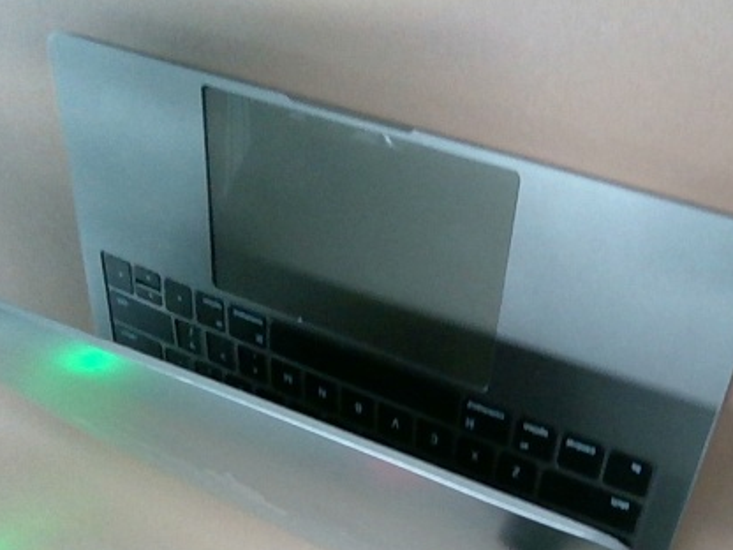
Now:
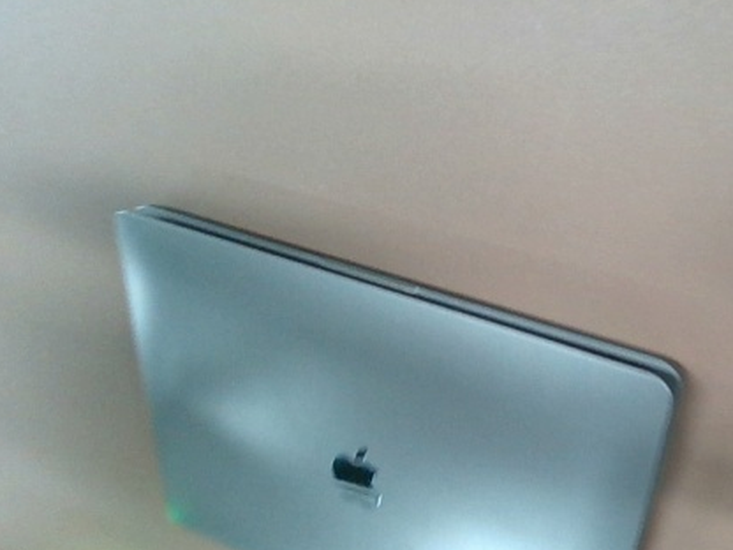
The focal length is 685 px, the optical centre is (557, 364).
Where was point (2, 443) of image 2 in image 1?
out of view
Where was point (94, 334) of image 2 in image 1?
[14, 214]
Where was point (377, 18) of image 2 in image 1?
out of view
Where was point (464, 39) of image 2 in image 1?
out of view
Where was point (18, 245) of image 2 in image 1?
out of view
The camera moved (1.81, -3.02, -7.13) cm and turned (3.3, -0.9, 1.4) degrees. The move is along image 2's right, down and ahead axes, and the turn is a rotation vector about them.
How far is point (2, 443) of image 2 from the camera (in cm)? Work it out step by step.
In image 1: out of view, so can't triangulate
Depth ≈ 50.5 cm
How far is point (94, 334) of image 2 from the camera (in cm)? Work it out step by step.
In image 1: (14, 214)
Lens distortion: too large to triangulate
Depth ≈ 42.0 cm
